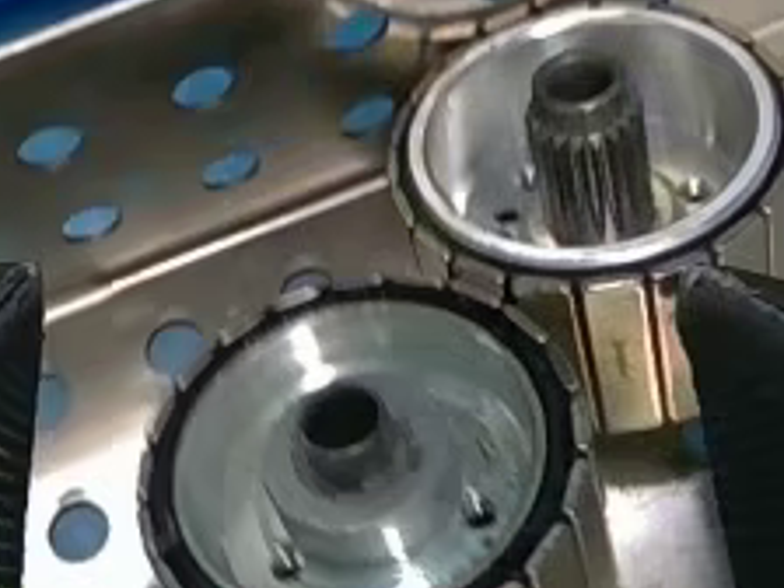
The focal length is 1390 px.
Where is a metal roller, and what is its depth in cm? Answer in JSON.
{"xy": [369, 498], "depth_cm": 10.2}
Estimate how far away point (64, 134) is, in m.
0.124
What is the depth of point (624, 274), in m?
0.111
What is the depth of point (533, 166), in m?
0.123
